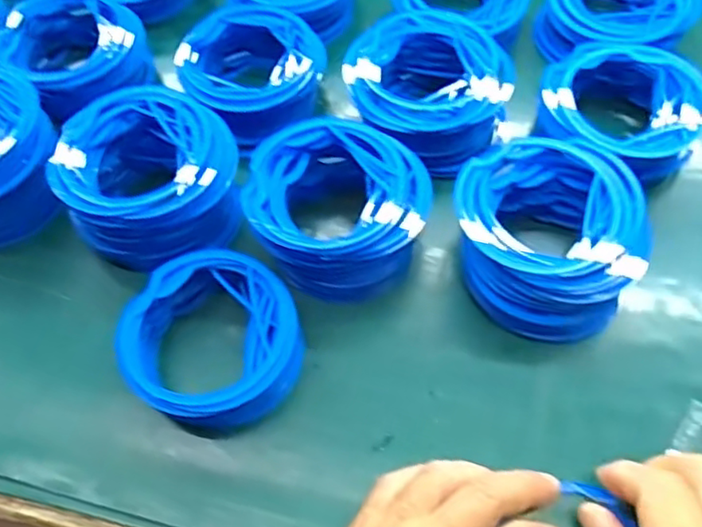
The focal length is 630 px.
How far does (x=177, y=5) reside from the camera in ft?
1.746

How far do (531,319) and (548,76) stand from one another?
171mm

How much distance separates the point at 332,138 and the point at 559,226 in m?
0.161

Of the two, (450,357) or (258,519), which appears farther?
(450,357)

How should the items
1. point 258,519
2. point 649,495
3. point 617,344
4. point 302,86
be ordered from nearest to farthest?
point 649,495 < point 258,519 < point 617,344 < point 302,86

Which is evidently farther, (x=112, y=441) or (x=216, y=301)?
(x=216, y=301)

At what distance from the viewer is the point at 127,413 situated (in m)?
0.363

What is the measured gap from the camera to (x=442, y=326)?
389mm

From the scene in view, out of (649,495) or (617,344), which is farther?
(617,344)

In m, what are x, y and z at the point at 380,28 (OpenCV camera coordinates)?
(0.021, -0.170, 0.453)

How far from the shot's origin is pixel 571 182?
1.306ft

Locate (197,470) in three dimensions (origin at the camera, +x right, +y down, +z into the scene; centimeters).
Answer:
(-8.4, 11.4, 34.5)

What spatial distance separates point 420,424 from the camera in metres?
0.358

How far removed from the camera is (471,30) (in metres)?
0.441

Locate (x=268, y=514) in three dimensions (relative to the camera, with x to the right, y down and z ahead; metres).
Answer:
(-0.044, 0.135, 0.337)

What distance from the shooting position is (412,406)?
36.5 centimetres

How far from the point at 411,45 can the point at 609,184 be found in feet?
0.599

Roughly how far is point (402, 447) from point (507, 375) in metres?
0.075

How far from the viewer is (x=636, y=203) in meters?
0.365

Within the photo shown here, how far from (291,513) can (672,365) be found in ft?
0.757

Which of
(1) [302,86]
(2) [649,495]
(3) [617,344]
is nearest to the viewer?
(2) [649,495]

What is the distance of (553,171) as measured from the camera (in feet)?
1.297

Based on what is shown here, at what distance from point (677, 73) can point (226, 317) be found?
0.335m
